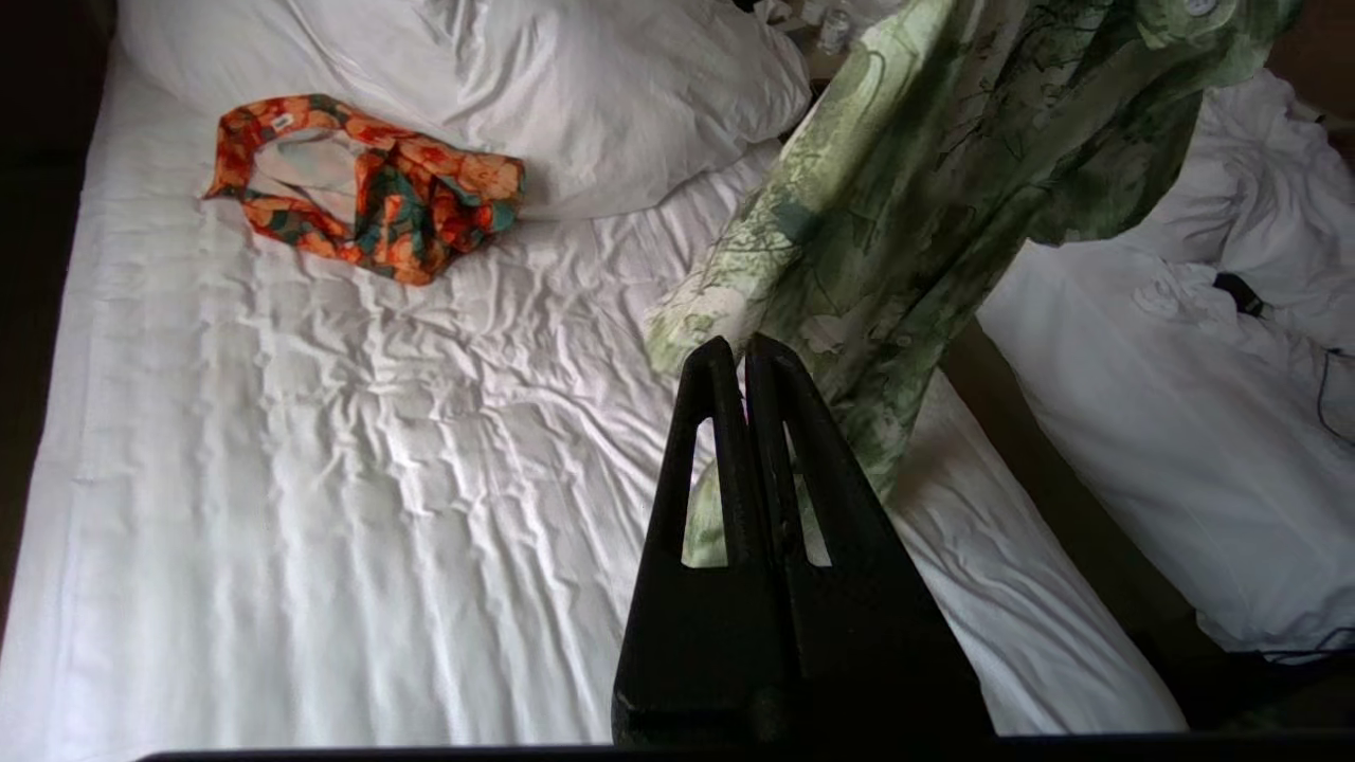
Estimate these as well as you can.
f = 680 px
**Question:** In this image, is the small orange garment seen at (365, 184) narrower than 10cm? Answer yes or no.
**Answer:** No

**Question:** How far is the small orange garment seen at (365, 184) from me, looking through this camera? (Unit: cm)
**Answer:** Roughly 91.9cm from the viewpoint.

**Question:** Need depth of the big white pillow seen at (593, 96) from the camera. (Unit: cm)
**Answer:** It's roughly 104.2cm from the lens.

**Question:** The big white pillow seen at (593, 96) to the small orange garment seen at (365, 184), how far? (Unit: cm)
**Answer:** Somewhere around 36.2cm.

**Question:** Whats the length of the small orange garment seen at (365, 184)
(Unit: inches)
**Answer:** Roughly 17.0in at its longest.

